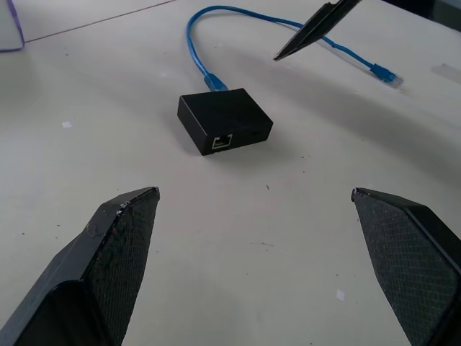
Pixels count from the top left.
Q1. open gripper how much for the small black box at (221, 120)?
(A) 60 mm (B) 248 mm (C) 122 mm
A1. (A) 60 mm

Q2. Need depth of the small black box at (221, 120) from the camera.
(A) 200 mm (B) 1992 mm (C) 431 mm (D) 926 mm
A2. (A) 200 mm

